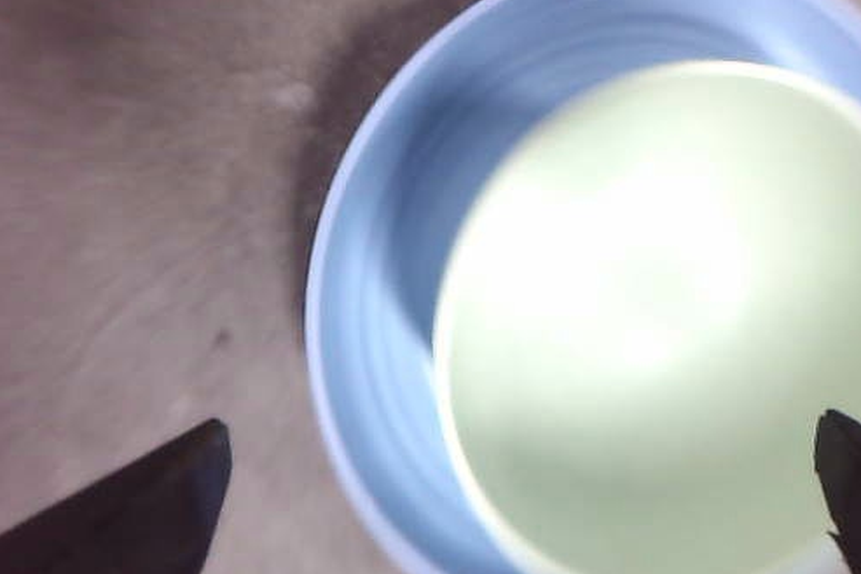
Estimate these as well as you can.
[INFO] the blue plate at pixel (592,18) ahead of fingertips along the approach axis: 0.132 m.
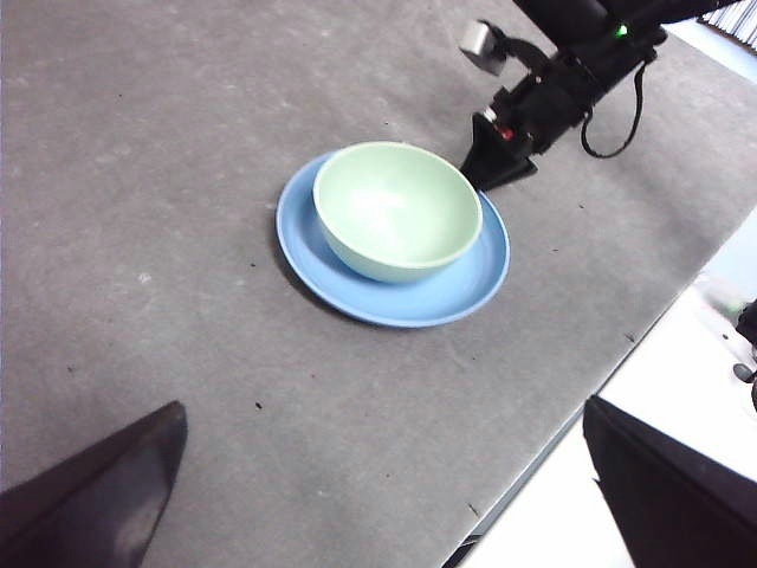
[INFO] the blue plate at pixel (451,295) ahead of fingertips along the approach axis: 0.312 m.
